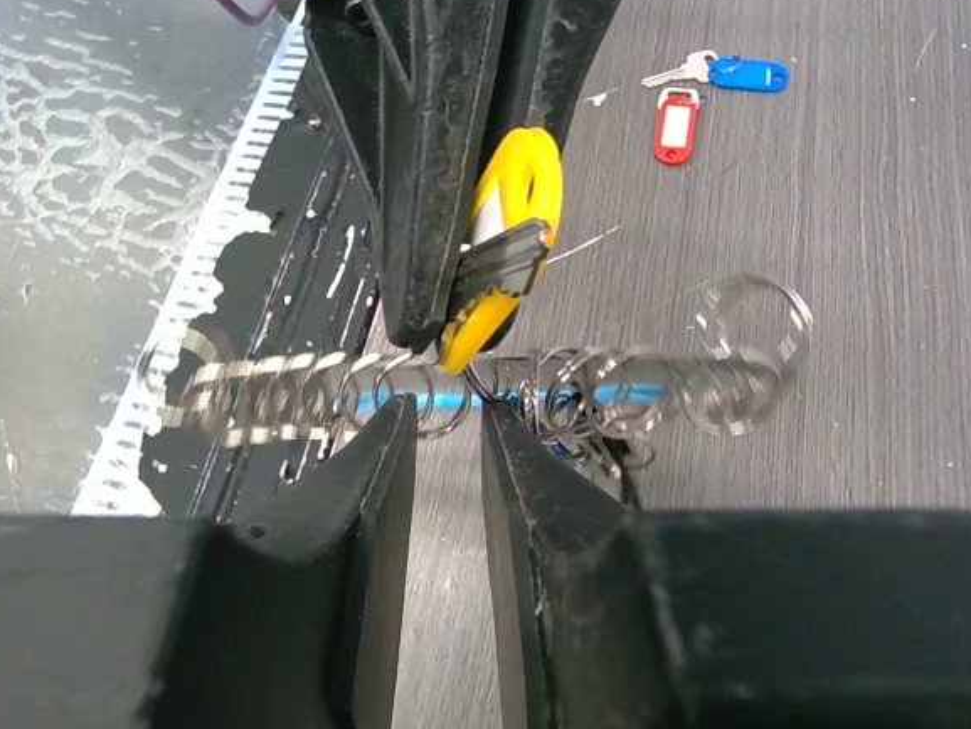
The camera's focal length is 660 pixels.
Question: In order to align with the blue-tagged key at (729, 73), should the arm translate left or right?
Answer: Right.

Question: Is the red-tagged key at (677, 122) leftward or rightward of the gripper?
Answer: Right.

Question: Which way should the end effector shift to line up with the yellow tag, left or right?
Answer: Right.

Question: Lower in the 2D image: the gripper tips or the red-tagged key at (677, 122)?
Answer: The gripper tips.

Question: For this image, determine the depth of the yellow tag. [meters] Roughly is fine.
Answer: 0.08 meters.

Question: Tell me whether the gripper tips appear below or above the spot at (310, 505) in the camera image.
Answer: Above.

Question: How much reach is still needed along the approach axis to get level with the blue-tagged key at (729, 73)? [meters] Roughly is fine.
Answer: 0.31 meters.

